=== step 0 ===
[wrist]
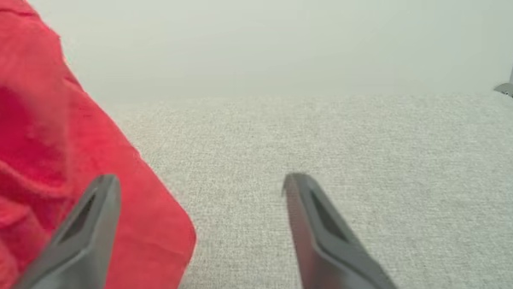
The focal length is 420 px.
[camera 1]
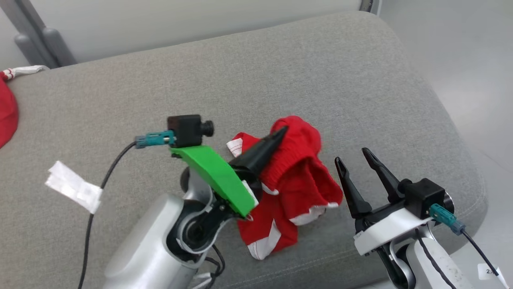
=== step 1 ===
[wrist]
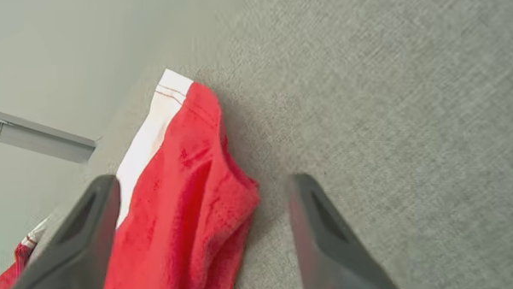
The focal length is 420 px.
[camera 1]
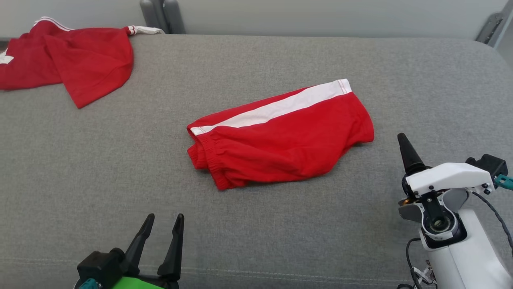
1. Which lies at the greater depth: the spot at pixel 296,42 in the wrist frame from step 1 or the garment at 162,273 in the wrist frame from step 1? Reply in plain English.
From the camera's viewpoint, the farther of the spot at pixel 296,42 in the wrist frame from step 1 and the garment at 162,273 in the wrist frame from step 1 is the spot at pixel 296,42 in the wrist frame from step 1.
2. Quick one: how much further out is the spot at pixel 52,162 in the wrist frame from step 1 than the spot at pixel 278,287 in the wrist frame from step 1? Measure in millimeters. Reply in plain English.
The spot at pixel 52,162 in the wrist frame from step 1 is farther from the camera than the spot at pixel 278,287 in the wrist frame from step 1 by 634 millimeters.
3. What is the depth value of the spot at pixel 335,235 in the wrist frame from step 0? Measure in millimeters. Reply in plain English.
The distance between the lens and the spot at pixel 335,235 in the wrist frame from step 0 is 89 millimeters.
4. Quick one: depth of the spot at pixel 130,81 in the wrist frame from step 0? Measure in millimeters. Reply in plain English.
The spot at pixel 130,81 in the wrist frame from step 0 is at a depth of 780 millimeters.
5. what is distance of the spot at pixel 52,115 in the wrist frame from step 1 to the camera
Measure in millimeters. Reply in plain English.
The camera depth at the spot at pixel 52,115 in the wrist frame from step 1 is 739 millimeters.
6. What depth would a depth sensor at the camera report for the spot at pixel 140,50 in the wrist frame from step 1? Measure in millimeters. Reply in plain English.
Relative to the camera, the spot at pixel 140,50 in the wrist frame from step 1 sits at a depth of 703 millimeters.
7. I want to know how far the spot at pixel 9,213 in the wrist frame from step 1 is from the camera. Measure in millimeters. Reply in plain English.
The camera sees the spot at pixel 9,213 in the wrist frame from step 1 at a depth of 869 millimeters.
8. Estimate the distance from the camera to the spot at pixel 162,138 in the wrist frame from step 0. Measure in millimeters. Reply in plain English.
The spot at pixel 162,138 in the wrist frame from step 0 lies at roughly 378 millimeters from the camera.
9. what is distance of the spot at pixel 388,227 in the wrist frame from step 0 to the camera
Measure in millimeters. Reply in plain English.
The range from the camera to the spot at pixel 388,227 in the wrist frame from step 0 is 270 millimeters.
